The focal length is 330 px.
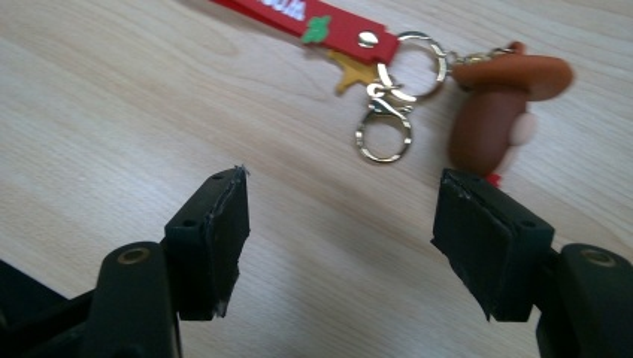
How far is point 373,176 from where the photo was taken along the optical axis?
141 mm

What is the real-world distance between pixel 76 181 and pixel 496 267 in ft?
0.56

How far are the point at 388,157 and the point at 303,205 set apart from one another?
0.139 feet

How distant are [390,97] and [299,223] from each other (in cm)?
6.7

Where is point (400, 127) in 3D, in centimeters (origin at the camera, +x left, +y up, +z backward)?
(-3.7, 2.2, -14.1)

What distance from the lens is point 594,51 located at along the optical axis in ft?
0.45

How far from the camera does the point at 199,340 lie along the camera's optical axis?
0.14 meters

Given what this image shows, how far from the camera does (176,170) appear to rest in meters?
0.15

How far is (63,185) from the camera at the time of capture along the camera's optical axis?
0.15 meters

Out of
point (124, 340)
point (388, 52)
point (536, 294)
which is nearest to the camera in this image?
point (124, 340)

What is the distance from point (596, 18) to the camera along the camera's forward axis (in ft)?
0.46

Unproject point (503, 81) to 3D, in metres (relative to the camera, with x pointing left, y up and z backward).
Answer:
(-0.065, 0.034, -0.111)

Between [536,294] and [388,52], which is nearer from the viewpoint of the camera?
[536,294]

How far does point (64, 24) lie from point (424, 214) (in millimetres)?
192

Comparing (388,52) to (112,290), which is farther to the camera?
(388,52)

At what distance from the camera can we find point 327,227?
14.1cm

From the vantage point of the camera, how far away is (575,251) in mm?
65

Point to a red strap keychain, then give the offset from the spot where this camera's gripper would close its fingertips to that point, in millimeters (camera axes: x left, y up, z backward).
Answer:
[329,26], offset (3, 72, -26)
